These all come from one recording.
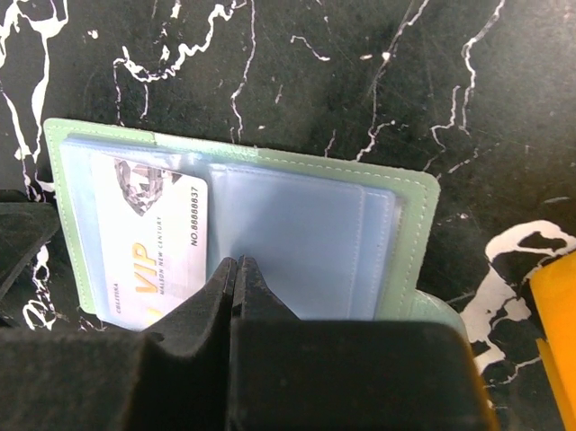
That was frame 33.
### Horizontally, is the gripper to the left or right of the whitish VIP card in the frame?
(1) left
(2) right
2

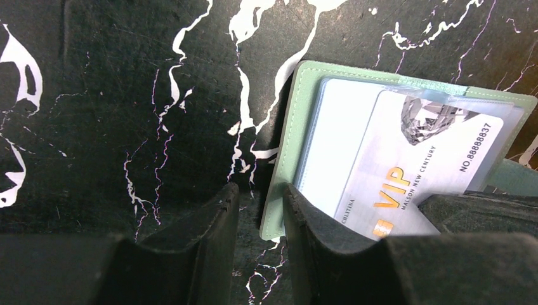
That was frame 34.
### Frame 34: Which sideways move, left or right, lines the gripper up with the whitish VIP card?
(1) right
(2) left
1

